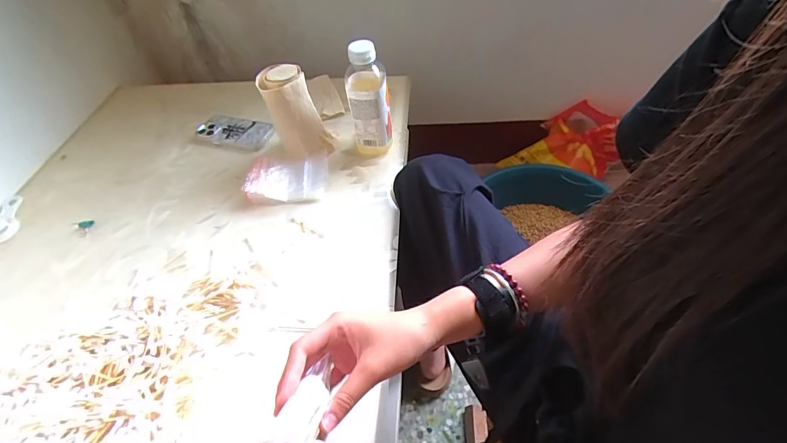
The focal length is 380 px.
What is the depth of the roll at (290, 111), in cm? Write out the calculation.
Endpoints: (272, 64), (315, 155)
Real span ≈ 16.3 cm
Span in pixels = √((315 - 272)² + (155 - 64)²) = 101 px
Depth = focal length × real span / span in pixels = 380 × 16.3 / 101 = 61.3 cm
